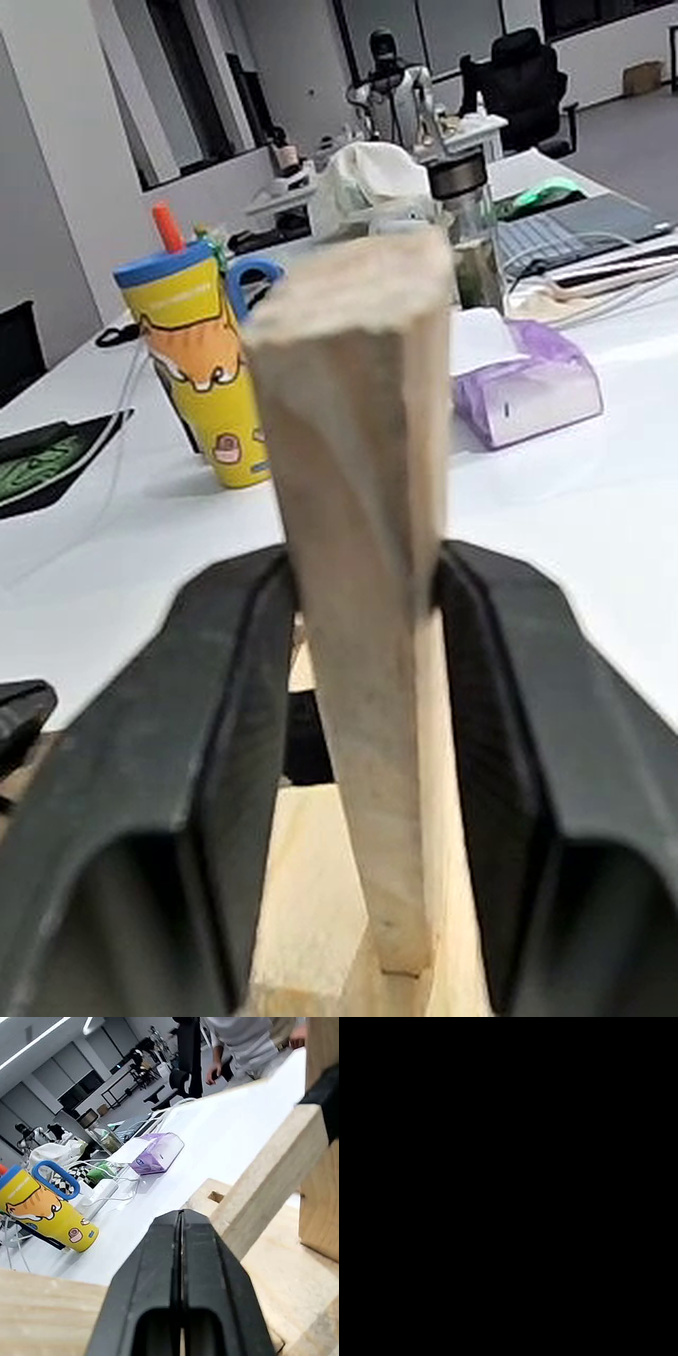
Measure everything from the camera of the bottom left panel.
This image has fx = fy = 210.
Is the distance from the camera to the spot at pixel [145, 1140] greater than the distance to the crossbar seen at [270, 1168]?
Yes
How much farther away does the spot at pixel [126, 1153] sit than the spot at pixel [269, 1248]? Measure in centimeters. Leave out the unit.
29.8
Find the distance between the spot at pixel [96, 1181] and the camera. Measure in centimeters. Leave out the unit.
68.1
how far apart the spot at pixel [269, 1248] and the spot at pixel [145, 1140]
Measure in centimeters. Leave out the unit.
38.0
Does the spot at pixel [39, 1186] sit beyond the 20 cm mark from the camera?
Yes
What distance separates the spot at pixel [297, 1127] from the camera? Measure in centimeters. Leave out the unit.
8.8
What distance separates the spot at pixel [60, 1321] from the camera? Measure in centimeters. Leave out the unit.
7.6
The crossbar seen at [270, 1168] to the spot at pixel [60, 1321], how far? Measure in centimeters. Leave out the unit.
10.0
